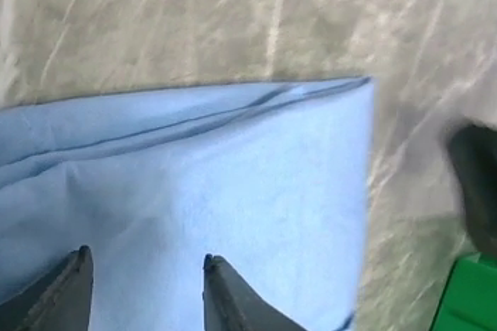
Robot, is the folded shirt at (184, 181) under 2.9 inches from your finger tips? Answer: yes
